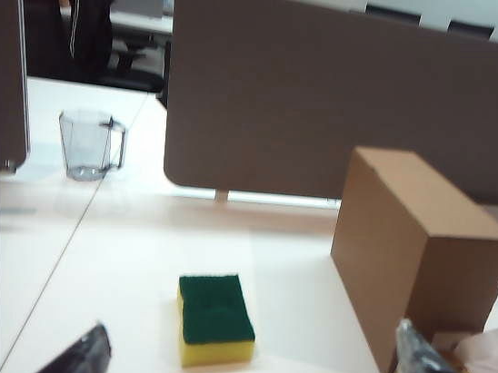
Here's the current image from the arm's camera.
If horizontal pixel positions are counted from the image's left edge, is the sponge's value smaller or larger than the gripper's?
smaller
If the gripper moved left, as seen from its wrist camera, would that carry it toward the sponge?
yes
